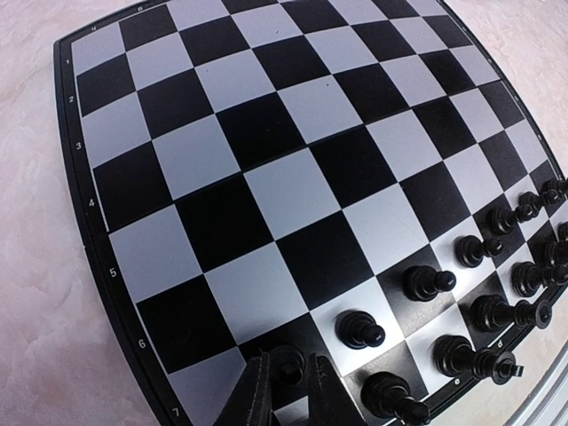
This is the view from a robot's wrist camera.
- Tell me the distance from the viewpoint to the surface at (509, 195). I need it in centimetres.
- 14.6 cm
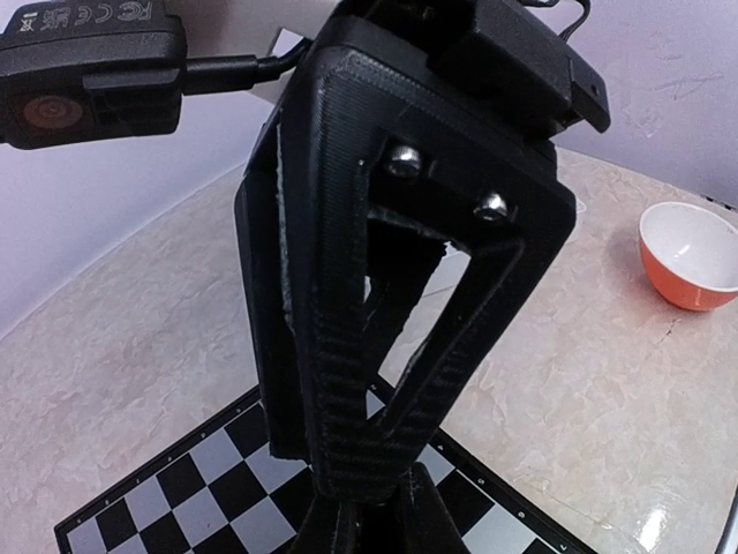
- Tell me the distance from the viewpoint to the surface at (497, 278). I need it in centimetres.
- 7.8 cm
